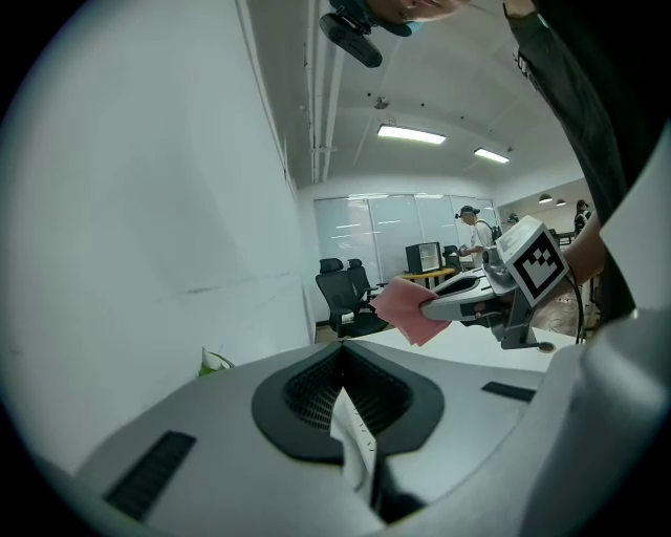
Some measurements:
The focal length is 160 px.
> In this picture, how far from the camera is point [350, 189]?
Roughly 2945 millimeters.
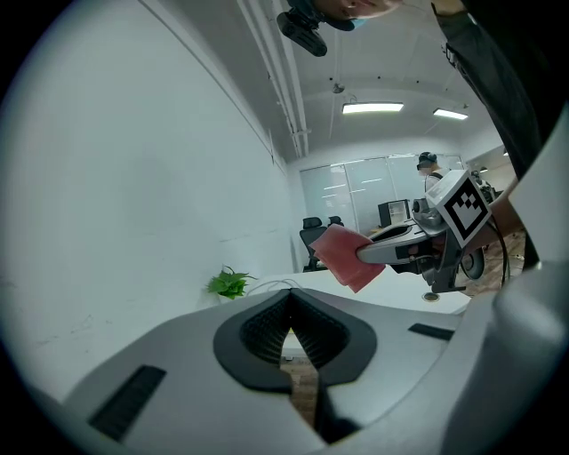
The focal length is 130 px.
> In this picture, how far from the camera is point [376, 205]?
Roughly 2796 millimeters.
